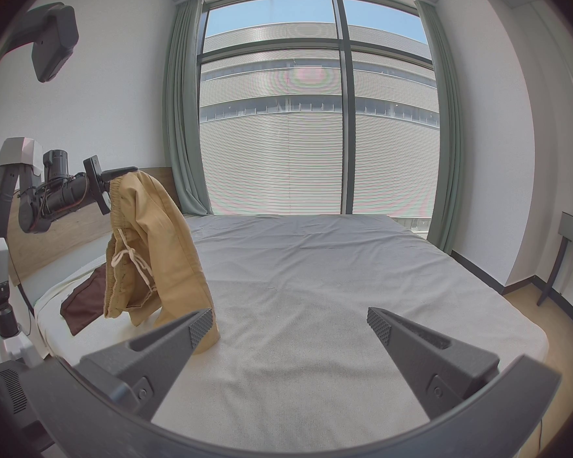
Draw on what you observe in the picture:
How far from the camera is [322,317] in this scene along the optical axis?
1.339ft

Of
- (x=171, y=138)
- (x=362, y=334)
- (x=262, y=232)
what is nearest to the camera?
(x=362, y=334)

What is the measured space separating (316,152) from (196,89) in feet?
4.17

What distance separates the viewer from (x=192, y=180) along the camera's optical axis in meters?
1.38

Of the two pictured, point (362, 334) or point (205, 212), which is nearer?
point (362, 334)

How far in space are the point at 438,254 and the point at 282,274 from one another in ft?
2.53

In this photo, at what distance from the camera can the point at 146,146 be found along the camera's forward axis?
1.09 m

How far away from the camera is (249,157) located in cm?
142.7

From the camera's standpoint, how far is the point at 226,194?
5.016 ft

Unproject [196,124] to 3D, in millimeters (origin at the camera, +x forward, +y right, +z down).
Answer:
(1225, -797, -909)

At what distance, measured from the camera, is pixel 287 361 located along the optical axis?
30.0 centimetres

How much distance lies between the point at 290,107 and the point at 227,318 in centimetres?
158.8

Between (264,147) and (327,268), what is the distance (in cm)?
121.5

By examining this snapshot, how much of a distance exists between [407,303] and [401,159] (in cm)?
136.6

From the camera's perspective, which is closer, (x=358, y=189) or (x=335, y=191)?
(x=358, y=189)

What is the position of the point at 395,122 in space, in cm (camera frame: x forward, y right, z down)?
(116.2, 95.7, -92.8)

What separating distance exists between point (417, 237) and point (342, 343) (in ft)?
2.93

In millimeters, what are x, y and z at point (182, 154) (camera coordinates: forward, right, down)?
(1274, -918, -651)

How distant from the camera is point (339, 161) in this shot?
4.720 ft

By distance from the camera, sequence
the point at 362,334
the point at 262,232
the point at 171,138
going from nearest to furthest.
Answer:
the point at 362,334
the point at 262,232
the point at 171,138

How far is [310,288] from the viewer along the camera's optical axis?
1.742 ft

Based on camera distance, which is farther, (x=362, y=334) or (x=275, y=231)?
(x=275, y=231)

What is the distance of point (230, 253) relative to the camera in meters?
0.78
